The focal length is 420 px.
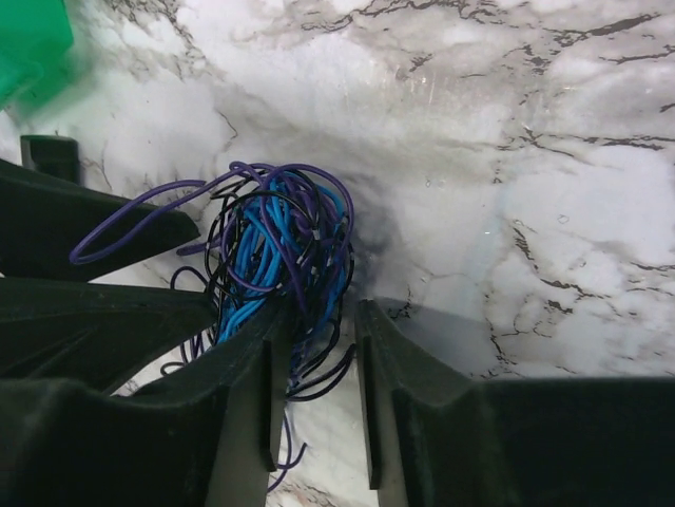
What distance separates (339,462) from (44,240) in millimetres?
151

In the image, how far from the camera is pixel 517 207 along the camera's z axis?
12.1 centimetres

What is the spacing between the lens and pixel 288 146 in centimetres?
16.2

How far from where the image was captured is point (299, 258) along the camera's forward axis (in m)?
0.141

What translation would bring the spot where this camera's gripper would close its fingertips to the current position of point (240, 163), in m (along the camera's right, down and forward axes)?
(-0.033, -0.056, 0.014)

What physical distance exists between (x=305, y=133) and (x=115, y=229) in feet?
0.283

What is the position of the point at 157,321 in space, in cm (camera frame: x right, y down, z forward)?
(-6.5, 2.3, 14.6)

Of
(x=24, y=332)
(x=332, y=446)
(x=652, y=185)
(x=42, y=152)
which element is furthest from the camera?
(x=42, y=152)

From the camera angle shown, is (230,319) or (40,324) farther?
(230,319)

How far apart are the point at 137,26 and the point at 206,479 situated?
0.211 metres

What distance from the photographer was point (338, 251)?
143mm

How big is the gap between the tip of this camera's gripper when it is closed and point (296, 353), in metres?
0.020

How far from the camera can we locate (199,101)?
0.183 metres

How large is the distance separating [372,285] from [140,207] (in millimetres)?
101

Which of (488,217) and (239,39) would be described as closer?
(488,217)

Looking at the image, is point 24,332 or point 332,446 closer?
point 24,332

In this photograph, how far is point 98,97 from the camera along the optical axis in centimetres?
22.5

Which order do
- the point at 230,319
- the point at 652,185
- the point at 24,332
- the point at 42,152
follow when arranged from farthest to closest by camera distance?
the point at 42,152
the point at 230,319
the point at 24,332
the point at 652,185

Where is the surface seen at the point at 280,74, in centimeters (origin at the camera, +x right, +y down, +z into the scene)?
(-2.3, -6.9, 15.7)

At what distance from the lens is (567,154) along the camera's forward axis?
11.2 centimetres

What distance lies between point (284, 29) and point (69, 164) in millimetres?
170

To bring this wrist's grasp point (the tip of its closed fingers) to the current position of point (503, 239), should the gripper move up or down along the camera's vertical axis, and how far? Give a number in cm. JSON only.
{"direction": "up", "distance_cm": 2.5}

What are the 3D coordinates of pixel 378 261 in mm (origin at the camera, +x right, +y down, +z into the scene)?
(14, 2, 150)

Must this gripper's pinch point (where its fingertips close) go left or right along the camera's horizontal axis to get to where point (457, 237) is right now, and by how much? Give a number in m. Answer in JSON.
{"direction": "right", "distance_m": 0.043}

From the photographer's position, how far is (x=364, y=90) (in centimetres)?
14.0

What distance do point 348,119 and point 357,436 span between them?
126 mm

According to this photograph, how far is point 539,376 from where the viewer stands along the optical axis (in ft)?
0.417
